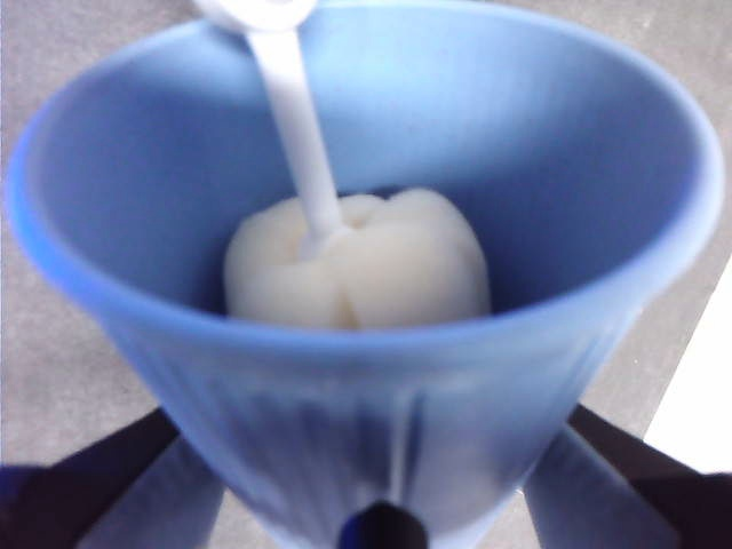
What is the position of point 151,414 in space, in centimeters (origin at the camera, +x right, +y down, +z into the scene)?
(-4.2, 2.7, 9.8)

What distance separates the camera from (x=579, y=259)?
0.297 feet

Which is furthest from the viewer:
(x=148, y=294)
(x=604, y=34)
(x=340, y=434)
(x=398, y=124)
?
(x=604, y=34)

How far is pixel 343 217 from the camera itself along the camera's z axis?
11.4 centimetres

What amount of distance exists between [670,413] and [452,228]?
2.308 ft

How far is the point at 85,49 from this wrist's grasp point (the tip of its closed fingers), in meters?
0.13

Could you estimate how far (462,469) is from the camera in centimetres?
6.8

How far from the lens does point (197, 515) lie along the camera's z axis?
0.10 metres

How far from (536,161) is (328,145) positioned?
0.04m

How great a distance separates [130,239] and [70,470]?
0.114ft

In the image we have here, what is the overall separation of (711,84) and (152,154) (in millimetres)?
481

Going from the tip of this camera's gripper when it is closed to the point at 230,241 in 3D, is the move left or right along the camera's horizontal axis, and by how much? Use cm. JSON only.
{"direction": "left", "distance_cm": 3.1}

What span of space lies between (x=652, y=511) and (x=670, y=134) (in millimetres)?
52

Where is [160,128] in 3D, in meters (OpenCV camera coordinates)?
(-0.037, -0.025, 0.089)

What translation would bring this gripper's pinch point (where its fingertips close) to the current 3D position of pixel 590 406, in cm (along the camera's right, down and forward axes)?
(22.9, 11.6, 41.7)

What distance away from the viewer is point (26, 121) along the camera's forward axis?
6.02 inches

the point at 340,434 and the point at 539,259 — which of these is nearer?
the point at 340,434

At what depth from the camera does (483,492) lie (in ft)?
0.25

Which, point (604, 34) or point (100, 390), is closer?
point (100, 390)

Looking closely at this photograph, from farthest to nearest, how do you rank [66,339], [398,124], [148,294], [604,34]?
1. [604,34]
2. [66,339]
3. [398,124]
4. [148,294]

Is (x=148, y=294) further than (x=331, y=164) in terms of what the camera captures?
No

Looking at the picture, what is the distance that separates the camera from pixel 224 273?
111 millimetres

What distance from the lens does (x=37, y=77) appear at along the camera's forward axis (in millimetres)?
150

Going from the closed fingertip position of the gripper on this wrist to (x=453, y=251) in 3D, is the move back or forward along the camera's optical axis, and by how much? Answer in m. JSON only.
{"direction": "back", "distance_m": 0.023}

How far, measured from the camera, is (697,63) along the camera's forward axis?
1.291 feet

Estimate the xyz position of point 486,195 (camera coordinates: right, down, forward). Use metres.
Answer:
(0.024, -0.017, 0.109)

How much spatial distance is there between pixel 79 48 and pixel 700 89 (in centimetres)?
44.4
